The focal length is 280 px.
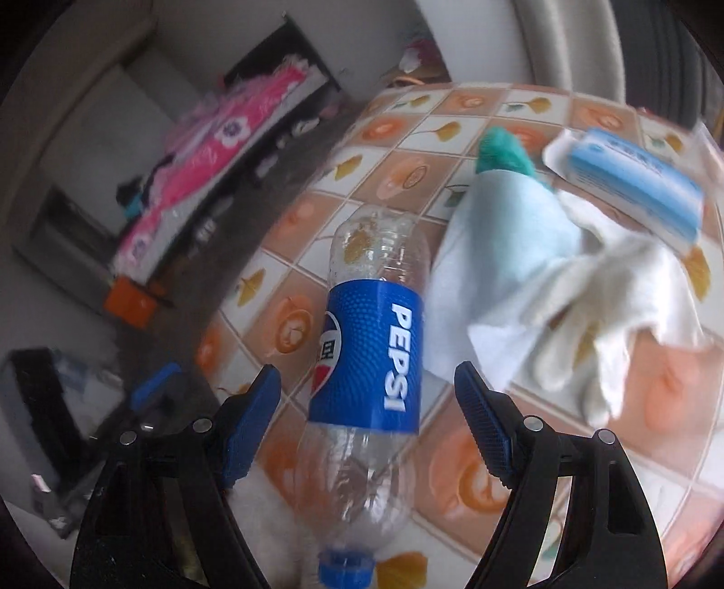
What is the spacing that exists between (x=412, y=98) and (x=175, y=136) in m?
2.65

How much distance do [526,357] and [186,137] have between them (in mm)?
2671

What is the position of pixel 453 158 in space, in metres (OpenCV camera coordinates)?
(0.077, -0.127, 0.224)

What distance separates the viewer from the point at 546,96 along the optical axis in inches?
8.36

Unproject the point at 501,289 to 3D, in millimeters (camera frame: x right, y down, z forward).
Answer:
(73, -4, 141)

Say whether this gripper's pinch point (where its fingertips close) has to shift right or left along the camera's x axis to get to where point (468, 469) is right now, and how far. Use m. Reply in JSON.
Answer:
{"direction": "right", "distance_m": 0.048}

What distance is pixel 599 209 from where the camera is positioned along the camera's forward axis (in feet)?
0.44

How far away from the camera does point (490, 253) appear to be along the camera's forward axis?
0.15 metres

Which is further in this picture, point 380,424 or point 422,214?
point 422,214

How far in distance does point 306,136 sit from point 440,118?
75.84 inches

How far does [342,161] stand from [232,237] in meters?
1.48

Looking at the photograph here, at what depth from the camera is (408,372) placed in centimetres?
9.9

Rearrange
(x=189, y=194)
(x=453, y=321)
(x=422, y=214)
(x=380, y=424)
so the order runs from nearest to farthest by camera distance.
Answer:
(x=380, y=424) → (x=453, y=321) → (x=422, y=214) → (x=189, y=194)

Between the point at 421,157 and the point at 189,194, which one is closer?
the point at 421,157

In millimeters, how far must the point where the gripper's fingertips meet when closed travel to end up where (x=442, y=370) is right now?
42

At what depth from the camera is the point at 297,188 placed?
141.3cm

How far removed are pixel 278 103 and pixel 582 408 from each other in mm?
2041

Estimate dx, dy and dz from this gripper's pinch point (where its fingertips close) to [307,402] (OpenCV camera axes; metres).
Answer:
(-0.042, 0.033, 0.042)

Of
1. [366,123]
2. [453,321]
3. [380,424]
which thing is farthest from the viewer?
[366,123]

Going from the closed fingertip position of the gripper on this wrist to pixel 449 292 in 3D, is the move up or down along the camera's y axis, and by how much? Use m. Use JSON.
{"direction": "up", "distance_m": 0.039}

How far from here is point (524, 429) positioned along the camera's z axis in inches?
2.55

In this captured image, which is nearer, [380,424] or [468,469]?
[380,424]

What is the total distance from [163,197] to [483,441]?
1.86m

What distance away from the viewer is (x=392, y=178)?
24.7 centimetres

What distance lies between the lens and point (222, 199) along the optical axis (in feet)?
5.72

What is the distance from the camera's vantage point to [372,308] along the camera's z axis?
10.5 cm

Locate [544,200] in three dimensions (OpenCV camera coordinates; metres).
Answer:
(0.106, -0.059, 0.137)
